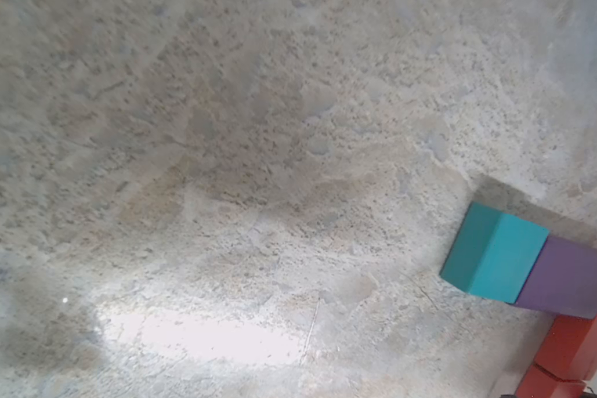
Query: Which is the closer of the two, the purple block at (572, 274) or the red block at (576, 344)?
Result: purple block
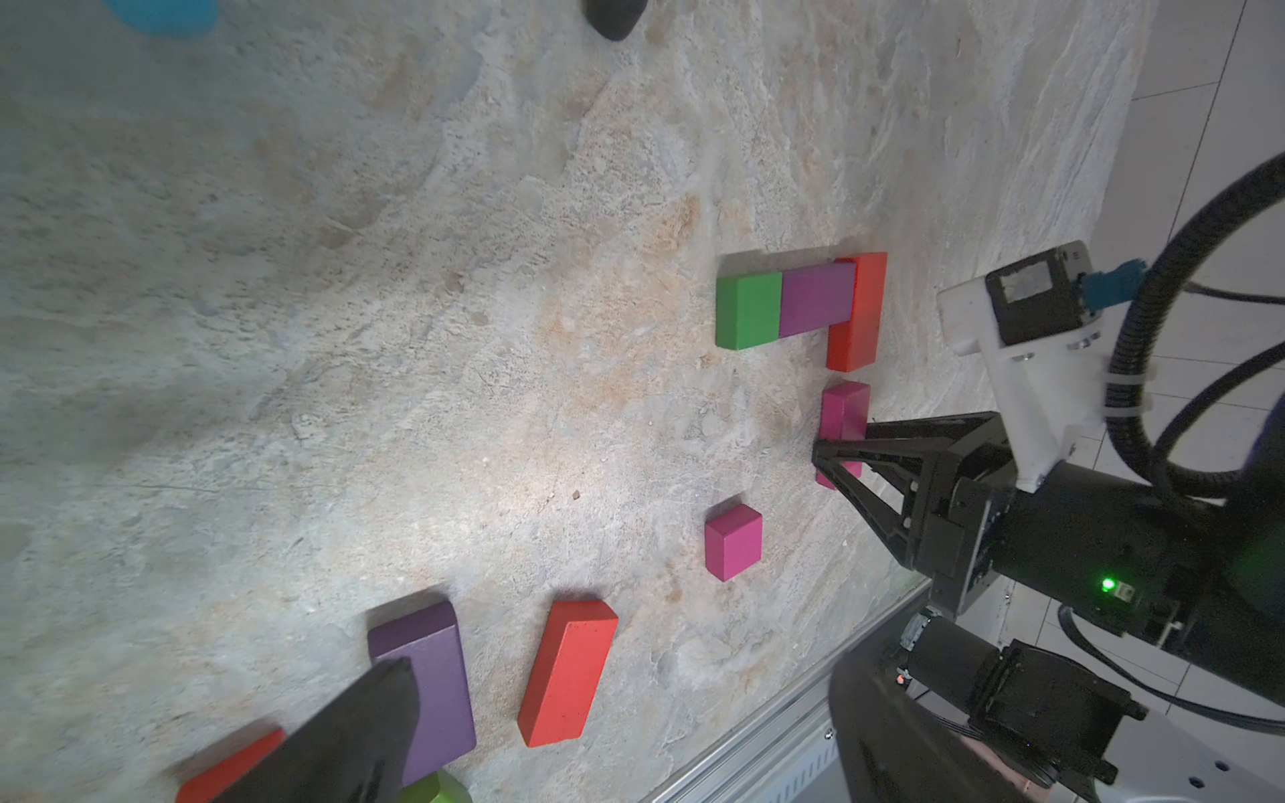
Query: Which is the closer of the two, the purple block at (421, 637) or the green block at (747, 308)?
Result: purple block
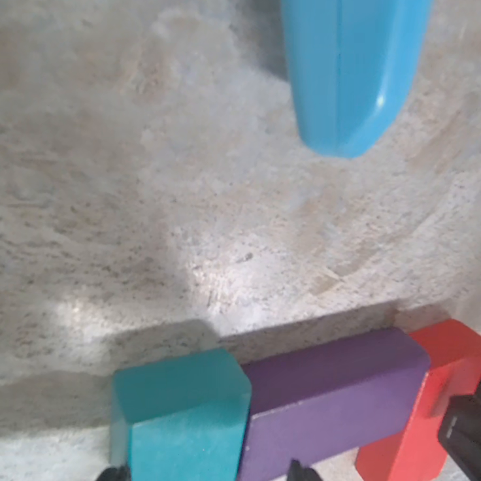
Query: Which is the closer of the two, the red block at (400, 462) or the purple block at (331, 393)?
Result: purple block
